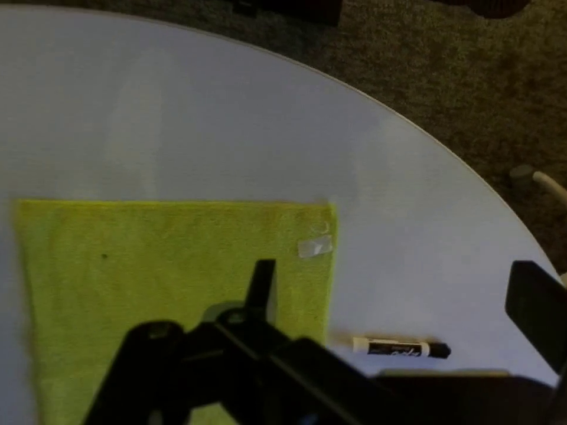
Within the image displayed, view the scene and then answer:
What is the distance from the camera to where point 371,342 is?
49.3cm

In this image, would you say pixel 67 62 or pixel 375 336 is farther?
pixel 375 336

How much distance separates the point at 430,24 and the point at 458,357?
93.0 cm

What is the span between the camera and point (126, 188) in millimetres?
439

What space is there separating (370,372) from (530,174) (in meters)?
0.985

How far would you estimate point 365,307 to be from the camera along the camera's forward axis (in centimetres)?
48.6

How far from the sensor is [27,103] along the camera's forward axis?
0.414m

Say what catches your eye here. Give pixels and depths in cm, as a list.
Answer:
- marker [401, 348]: 49.3 cm
- towel [168, 266]: 46.0 cm

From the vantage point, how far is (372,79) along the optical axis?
1.166 meters

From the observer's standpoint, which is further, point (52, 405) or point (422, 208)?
point (52, 405)

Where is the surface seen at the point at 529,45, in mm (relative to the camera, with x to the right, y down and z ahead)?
(673, -459, 1147)

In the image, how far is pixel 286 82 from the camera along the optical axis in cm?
41.2

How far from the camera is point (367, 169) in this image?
439 mm

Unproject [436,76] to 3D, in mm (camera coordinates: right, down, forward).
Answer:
(420, -374, 1167)

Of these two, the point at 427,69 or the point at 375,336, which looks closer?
the point at 375,336

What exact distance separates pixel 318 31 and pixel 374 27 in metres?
0.150

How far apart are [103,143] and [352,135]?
24.0cm

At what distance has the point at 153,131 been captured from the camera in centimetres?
42.4
